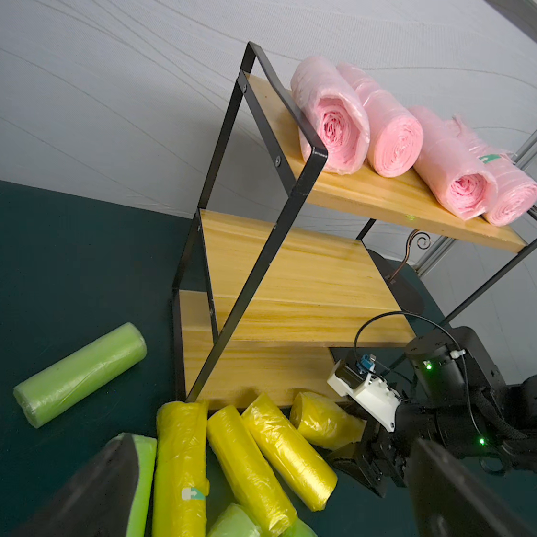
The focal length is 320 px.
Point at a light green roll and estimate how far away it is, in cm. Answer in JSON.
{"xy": [64, 384], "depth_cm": 35.6}
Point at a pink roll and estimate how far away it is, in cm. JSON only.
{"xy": [325, 98], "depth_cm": 21.8}
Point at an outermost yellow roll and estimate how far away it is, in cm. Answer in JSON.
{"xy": [258, 492], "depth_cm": 35.3}
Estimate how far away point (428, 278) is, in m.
0.964
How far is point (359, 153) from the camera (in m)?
0.226
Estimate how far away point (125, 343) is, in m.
0.411
